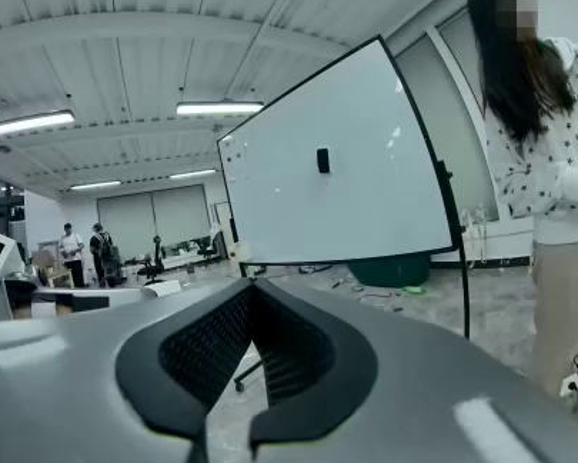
Q: Taking 38 centimetres as the threshold, is the eraser near x=323, y=159 beyond it from the camera? True or false?
A: True
Q: For the board near x=360, y=193 and the spot at x=310, y=203, which is farther from the camera?
A: The spot at x=310, y=203
Q: the depth at the spot at x=410, y=82 in cm?
A: 182.6 centimetres
